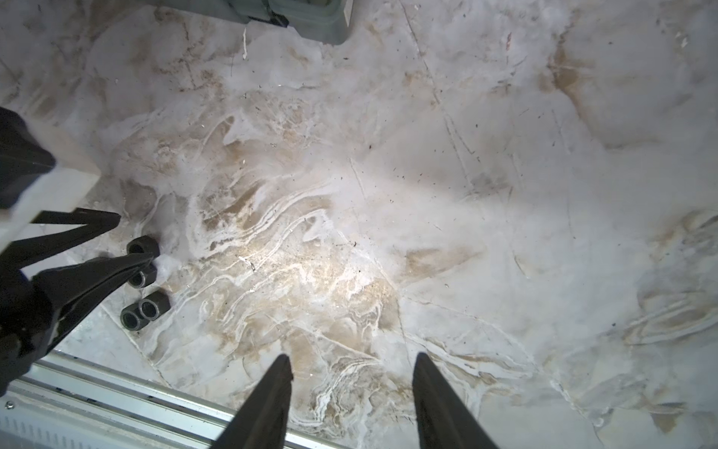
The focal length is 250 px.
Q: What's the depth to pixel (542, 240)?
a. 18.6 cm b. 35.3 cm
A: a
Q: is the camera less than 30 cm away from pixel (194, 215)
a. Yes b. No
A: a
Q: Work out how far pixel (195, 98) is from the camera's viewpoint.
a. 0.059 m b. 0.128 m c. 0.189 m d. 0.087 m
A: c
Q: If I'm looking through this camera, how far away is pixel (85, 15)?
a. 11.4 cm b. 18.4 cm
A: b
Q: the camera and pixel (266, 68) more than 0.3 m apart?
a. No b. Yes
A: a
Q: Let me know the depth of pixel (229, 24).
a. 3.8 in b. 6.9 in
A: b
